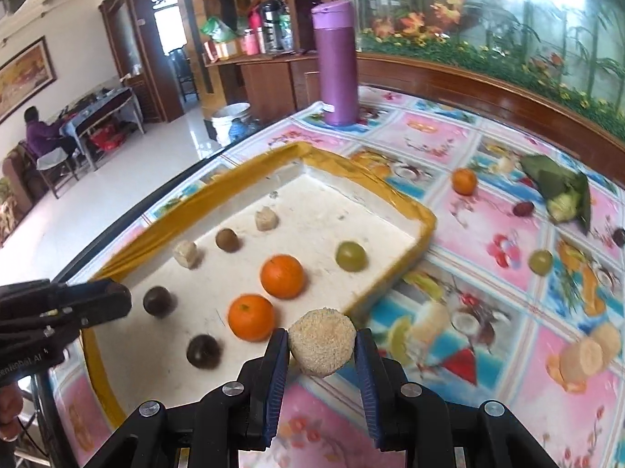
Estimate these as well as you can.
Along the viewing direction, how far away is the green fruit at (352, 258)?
Estimated at 22.4 centimetres.

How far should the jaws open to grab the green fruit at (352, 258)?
2.5 centimetres or so.

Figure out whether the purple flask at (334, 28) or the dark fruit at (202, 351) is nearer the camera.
The dark fruit, it seems.

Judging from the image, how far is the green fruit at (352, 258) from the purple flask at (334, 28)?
Straight line: 35.0 centimetres.

